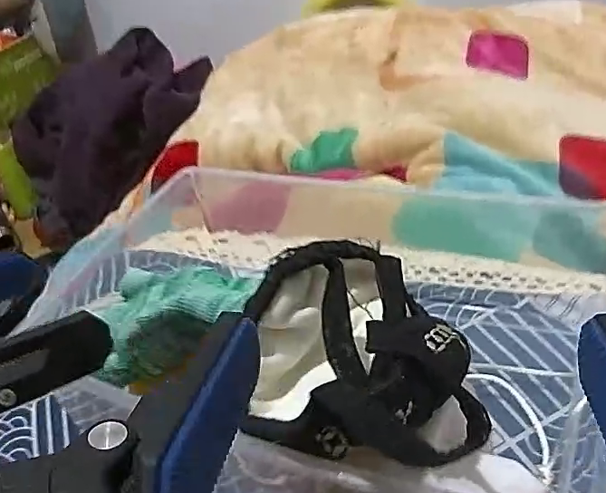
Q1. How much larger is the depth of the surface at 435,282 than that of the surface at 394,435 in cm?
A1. 18.5cm.

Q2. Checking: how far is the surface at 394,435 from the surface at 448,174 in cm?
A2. 39.3cm.

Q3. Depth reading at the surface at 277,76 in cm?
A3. 76.6cm.

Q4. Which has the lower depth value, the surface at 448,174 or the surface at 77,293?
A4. The surface at 77,293.

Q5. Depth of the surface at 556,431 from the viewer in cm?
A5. 21.9cm.

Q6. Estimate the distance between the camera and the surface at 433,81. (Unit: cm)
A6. 64.5cm.

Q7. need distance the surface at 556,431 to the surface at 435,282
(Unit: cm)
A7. 12.1cm.

